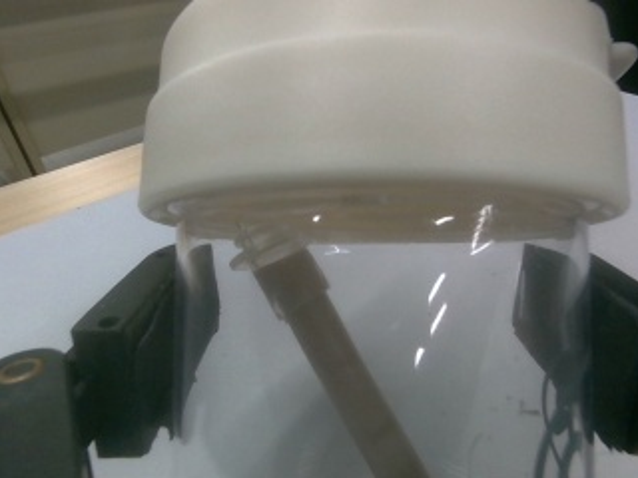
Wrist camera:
<question>Which one's further back, pixel (68,128) or the white lid seen at (379,110)?</question>
<answer>pixel (68,128)</answer>
<question>Which one's further back, pixel (106,104) or pixel (401,363)?</question>
<answer>pixel (106,104)</answer>
<question>Which one's further back, pixel (633,347) or pixel (126,251)?</question>
<answer>pixel (126,251)</answer>
<question>Please report the distance between the lens and pixel (140,331).</question>
<answer>0.067 m</answer>
